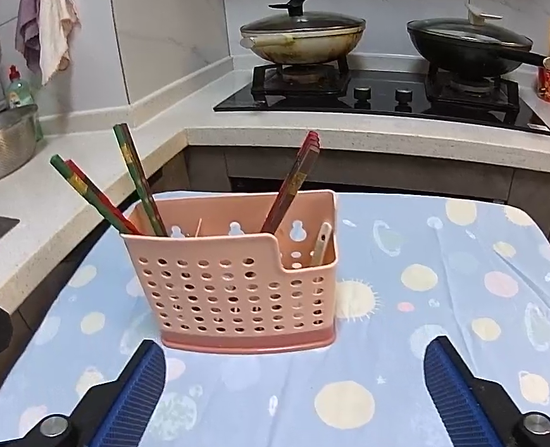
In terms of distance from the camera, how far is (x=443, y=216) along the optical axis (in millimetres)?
537

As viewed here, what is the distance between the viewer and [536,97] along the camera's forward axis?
918 millimetres

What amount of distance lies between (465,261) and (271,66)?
2.314 feet

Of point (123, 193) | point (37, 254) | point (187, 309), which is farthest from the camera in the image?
point (123, 193)

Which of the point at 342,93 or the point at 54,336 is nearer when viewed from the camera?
the point at 54,336

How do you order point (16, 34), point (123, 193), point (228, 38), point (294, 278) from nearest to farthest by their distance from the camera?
point (294, 278)
point (123, 193)
point (16, 34)
point (228, 38)

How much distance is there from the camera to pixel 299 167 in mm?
273

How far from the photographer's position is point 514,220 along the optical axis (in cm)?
52.4

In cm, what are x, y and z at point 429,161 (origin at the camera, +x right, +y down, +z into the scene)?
(28.9, -12.0, 69.5)

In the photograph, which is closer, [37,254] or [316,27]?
[37,254]

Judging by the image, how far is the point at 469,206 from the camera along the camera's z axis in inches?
21.47

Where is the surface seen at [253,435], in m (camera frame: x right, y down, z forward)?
(-0.020, 0.180, 0.302)

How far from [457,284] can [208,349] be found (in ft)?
0.972

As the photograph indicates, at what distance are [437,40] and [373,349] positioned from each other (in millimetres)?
718

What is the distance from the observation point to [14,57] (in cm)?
83.2

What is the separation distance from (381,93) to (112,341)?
2.595 ft

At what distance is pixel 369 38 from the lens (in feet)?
3.664

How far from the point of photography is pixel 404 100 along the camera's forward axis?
785 millimetres

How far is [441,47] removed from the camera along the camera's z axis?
769 mm

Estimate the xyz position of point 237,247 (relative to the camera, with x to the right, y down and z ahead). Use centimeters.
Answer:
(-3.0, 1.9, 30.8)

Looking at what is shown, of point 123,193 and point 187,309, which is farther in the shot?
point 123,193

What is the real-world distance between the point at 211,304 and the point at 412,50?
108.3cm

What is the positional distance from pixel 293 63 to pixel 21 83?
0.714 m
